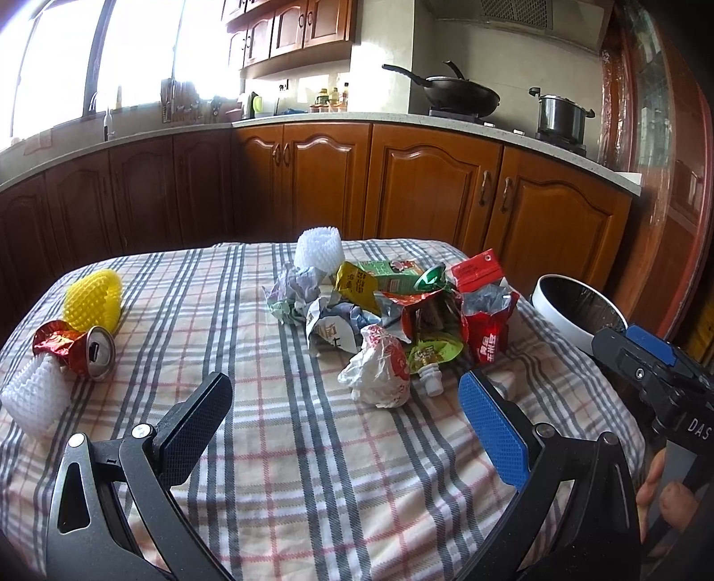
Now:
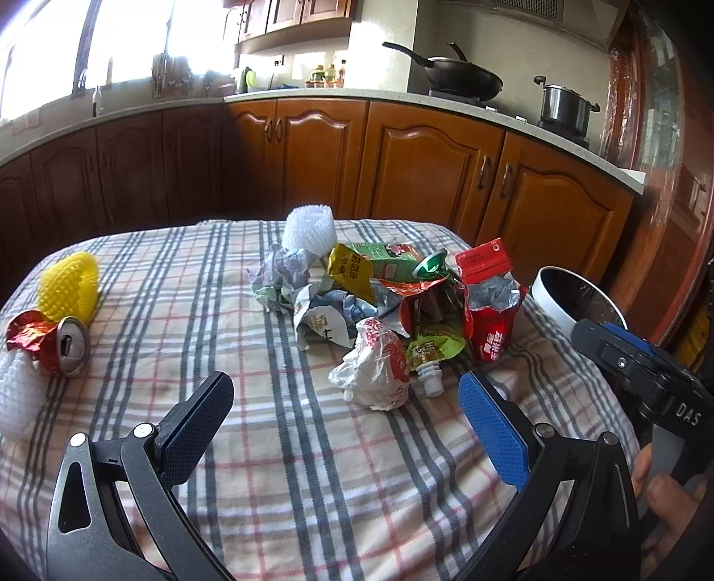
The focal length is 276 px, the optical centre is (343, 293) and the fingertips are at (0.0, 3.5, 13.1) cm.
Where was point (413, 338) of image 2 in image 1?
[414, 344]
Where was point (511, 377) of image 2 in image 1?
[508, 377]
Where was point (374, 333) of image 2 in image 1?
[376, 336]
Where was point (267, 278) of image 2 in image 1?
[281, 294]
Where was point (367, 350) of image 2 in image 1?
[370, 351]
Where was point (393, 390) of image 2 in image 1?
[395, 387]
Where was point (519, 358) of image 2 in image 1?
[517, 360]
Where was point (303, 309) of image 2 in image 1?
[314, 319]
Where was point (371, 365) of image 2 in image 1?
[374, 364]
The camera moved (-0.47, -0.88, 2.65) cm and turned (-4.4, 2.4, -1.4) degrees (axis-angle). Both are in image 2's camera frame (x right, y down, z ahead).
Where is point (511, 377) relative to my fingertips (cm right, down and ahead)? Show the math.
In image 1: (508, 377)
Lens distortion: too large to triangulate
Depth ≈ 20.5 cm
Right of the camera ≈ 15.0 cm
Down from the camera ≈ 7.5 cm
From the fingertips = (right, down, depth) − fingertips = (15.0, 7.5, 20.5) − (0.0, 3.5, 13.1) = (15.0, 4.0, 7.4) cm
Would closing now pinch that exact spot? no
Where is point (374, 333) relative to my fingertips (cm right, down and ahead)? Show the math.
In image 1: (376, 336)
Lens distortion: small
Corrected for the turn = (376, 336) rotated by (4.4, -2.4, 1.4) degrees = (363, 315)
Shift in y = 315 − 333 = -18 px
Pixels from centre = 315 − 293 = 22 px
Depth = (focal length × move down − pixels from centre × move ahead) ÷ shift = (276 × (-0.88) − 22 × 2.65) ÷ (-18) = (-242.88 − 58.3) ÷ (-18) = -301.18 ÷ (-18) = 16.7 cm
Right of the camera = (x − centre x) × depth ÷ focal length = (374 − 343) × 16.7 ÷ 276 = 1.9 cm
Down from the camera = (y − centre y) × depth ÷ focal length = (333 − 293) × 16.7 ÷ 276 = 2.4 cm
From the fingertips = (right, down, depth) − fingertips = (1.9, 2.4, 16.7) − (0.0, 3.5, 13.1) = (1.9, -1.1, 3.6) cm
Would closing now pinch that exact spot? no
